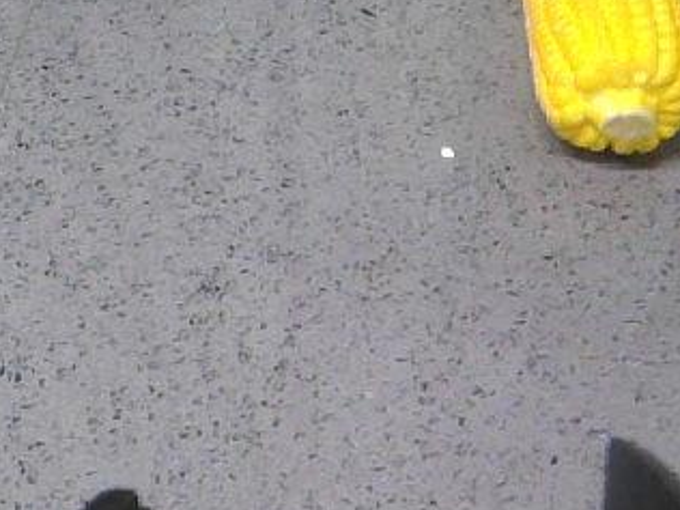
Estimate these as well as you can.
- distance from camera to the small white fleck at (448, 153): 35.4 cm
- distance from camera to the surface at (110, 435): 29.3 cm
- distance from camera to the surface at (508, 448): 28.9 cm
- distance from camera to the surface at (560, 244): 33.1 cm
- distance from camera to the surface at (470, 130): 36.0 cm
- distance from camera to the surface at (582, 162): 35.1 cm
